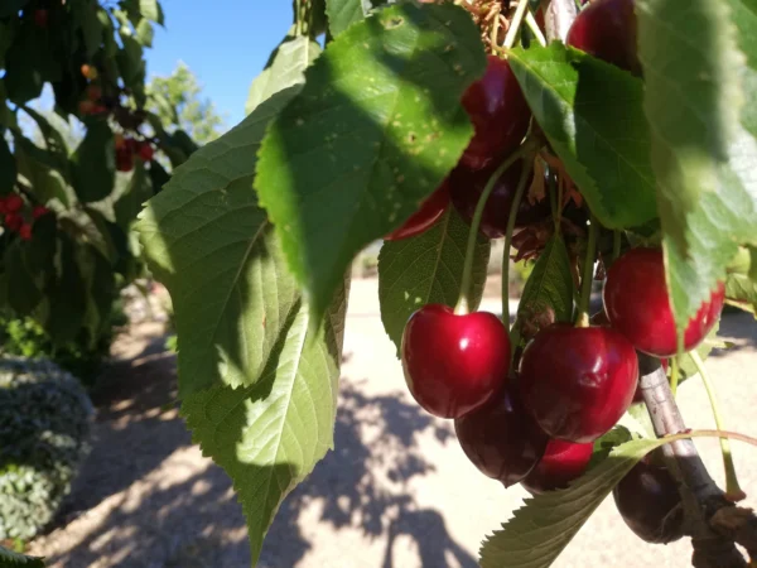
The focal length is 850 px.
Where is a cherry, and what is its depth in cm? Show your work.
Pixel: (652, 304)
Endpoints: (608, 270), (700, 342)
Apparent size = sqrt((700 - 608)^2 + (342 - 270)^2) = 117 px
Actual size: about 2.3 cm
Distance = focal length * actual size / apparent size = 850 * 2.3 / 117 = 16.7 cm
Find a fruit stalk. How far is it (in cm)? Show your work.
Pixel: (477, 216)
Endpoints: (454, 312), (528, 138)
Apparent size = sqrt((528 - 454)^2 + (312 - 138)^2) = 189 px
Actual size: about 3.9 cm
Distance = focal length * actual size / apparent size = 850 * 3.9 / 189 = 17.5 cm
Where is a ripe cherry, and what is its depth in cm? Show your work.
Pixel: (578, 380)
Endpoints: (535, 418), (623, 337)
Apparent size = sqrt((623 - 535)^2 + (418 - 337)^2) = 120 px
Actual size: about 2.5 cm
Distance = focal length * actual size / apparent size = 850 * 2.5 / 120 = 17.7 cm
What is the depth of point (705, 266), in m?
0.132
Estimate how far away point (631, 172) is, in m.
0.150
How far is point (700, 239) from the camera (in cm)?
13.3
